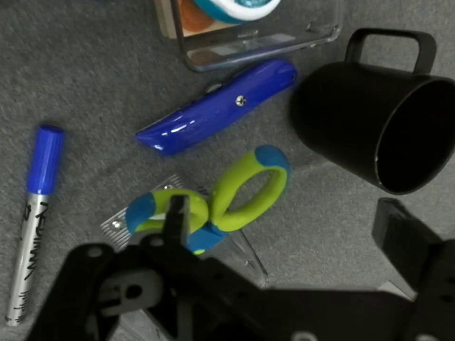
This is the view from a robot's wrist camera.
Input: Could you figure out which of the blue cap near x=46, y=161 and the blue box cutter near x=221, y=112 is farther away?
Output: blue box cutter
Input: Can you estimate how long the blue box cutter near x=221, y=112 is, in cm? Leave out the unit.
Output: 13.1
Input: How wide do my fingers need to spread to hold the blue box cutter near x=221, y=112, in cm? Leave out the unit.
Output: 3.0
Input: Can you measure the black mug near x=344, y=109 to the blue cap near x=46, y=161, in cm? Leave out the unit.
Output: 20.8
